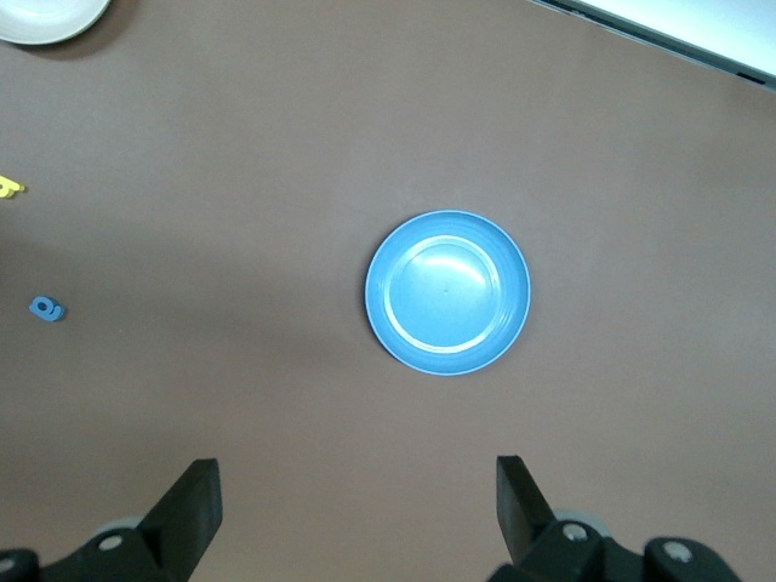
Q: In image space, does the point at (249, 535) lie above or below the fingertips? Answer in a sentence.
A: In the picture, the point at (249, 535) is below the fingertips.
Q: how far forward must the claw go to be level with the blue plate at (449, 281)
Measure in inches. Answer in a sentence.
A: Depth-wise, along the approach, the blue plate at (449, 281) lies in front of the fingers by 16.3 in.
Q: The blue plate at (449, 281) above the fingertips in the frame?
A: Yes.
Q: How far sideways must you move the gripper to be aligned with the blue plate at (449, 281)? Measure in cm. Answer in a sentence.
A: The off-center distance of the blue plate at (449, 281) from the gripper centerline is 8.6 cm right.
